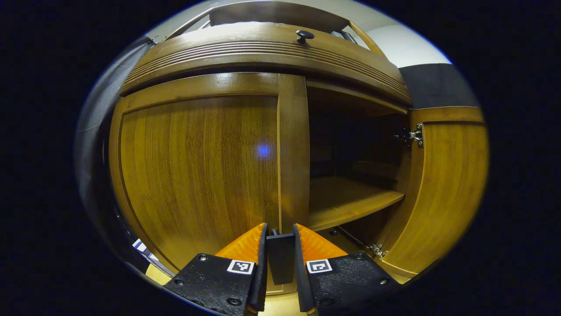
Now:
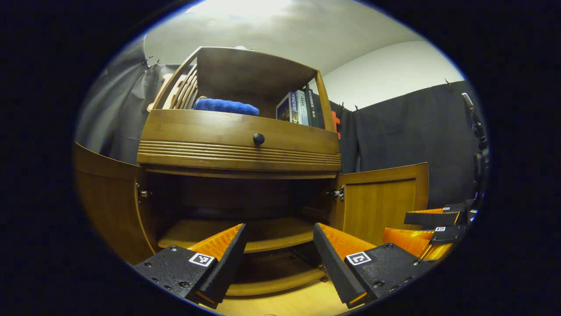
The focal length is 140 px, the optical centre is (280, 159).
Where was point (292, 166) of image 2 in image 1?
[362, 77]
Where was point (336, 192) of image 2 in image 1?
[411, 134]
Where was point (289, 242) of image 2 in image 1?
[354, 211]
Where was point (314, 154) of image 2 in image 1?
[381, 73]
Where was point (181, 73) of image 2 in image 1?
[192, 20]
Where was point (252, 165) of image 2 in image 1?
[300, 62]
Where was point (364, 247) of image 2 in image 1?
on the gripper
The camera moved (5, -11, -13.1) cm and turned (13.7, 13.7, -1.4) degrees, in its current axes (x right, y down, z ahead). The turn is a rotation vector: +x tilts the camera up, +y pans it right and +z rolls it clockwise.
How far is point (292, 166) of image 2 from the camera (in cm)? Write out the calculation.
Same point in image 1: (362, 77)
Lens distortion: too large to triangulate
Depth ≈ 32.5 cm
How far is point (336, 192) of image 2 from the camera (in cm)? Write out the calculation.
Same point in image 1: (411, 134)
Lens distortion: too large to triangulate
Depth ≈ 38.3 cm
